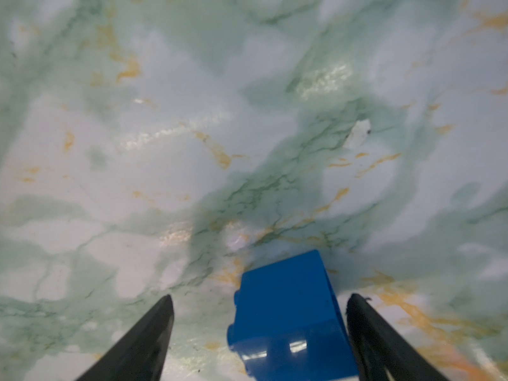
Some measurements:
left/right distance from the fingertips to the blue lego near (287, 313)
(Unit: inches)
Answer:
right by 0.4 inches
